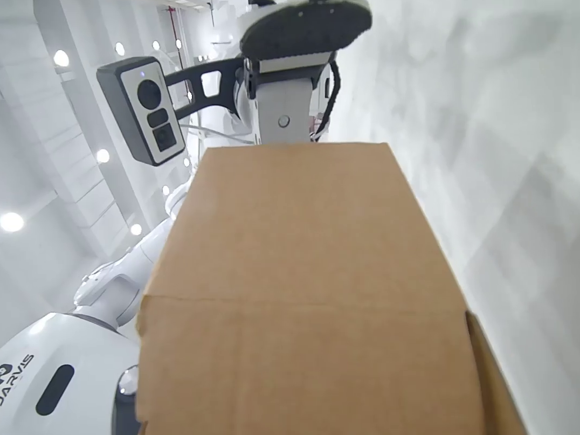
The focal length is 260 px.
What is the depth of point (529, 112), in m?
0.096
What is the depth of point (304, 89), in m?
0.158
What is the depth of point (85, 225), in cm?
466.1
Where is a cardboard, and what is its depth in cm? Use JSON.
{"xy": [308, 360], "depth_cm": 5.0}
